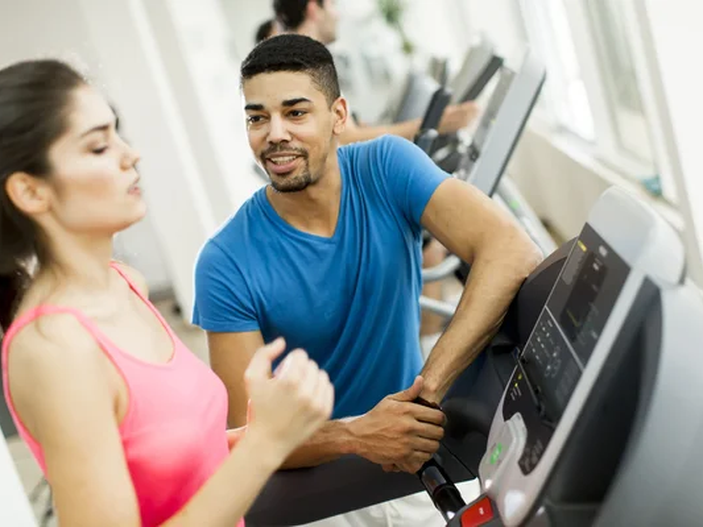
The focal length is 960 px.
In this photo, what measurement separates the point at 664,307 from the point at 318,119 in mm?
954

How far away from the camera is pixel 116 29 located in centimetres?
459

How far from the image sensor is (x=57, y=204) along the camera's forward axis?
976 millimetres

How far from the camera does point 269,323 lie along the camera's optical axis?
5.28ft

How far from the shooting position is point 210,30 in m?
4.89

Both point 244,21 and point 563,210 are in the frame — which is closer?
point 563,210

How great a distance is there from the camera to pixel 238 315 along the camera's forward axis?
61.7 inches

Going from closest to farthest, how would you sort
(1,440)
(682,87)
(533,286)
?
(1,440), (533,286), (682,87)

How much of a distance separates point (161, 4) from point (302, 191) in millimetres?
3186

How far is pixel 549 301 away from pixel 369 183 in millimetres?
732

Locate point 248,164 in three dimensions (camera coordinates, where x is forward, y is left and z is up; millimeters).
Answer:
(4911, 526, 509)

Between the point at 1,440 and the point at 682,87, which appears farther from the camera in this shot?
the point at 682,87

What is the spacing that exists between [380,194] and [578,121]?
3.63 meters

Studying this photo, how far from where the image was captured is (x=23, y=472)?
386cm

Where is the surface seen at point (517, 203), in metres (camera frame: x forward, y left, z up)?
(2.82, -0.49, 0.18)

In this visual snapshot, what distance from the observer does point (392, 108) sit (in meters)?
4.41

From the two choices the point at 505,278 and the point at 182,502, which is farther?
the point at 505,278

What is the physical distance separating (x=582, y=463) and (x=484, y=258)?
2.38ft

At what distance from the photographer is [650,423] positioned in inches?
30.0

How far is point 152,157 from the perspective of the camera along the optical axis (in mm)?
4731

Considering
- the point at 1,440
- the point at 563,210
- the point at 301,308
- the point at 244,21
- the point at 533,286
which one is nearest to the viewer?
the point at 1,440

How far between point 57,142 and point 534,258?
0.80 m

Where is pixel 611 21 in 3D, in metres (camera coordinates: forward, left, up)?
(4.01, -1.09, 1.02)
